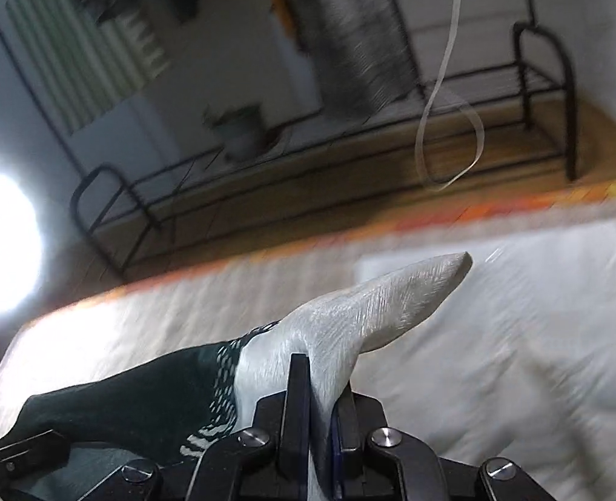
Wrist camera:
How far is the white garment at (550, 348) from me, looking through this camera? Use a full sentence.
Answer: The camera sees the white garment at (550, 348) at a depth of 19.1 cm.
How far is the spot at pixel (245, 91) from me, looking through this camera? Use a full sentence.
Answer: The camera sees the spot at pixel (245, 91) at a depth of 121.3 cm.
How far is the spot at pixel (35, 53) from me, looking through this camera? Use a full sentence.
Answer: The camera sees the spot at pixel (35, 53) at a depth of 73.3 cm.
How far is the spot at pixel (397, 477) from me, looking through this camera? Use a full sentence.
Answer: The camera sees the spot at pixel (397, 477) at a depth of 6.3 cm.
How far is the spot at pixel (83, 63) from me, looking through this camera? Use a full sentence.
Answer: The camera sees the spot at pixel (83, 63) at a depth of 77.3 cm.
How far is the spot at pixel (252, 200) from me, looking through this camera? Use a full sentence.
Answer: The camera sees the spot at pixel (252, 200) at a depth of 123.5 cm.
